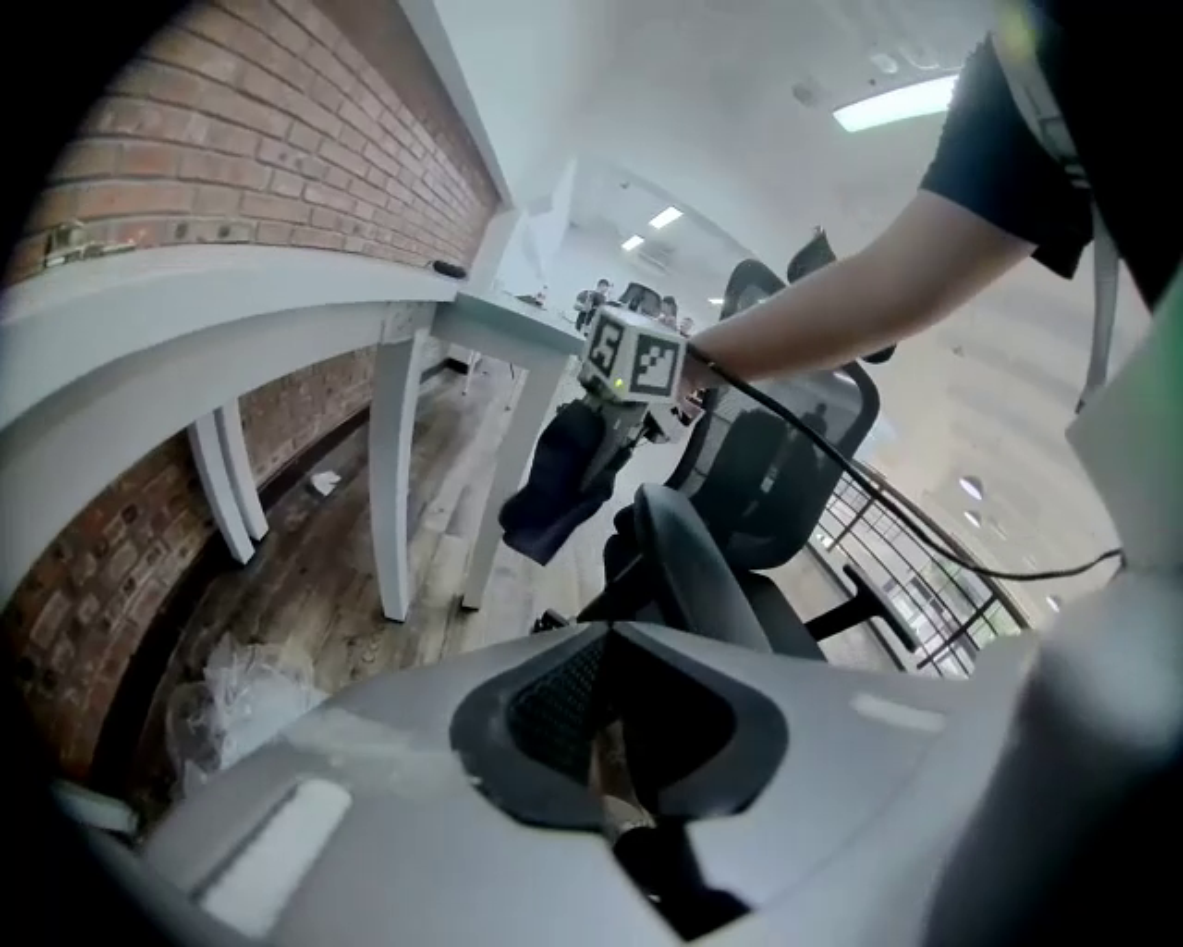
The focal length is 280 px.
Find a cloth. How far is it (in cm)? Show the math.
Location: (540, 518)
Edges: (530, 466), (601, 504)
Span in pixels = √((601 − 530)² + (504 − 466)²) = 81 px
Actual span ≈ 9.2 cm
Depth = focal length × actual span / span in pixels = 280 × 9.2 / 81 = 31.8 cm
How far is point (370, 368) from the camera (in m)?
1.03
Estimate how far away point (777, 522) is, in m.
0.58
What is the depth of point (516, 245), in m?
1.93
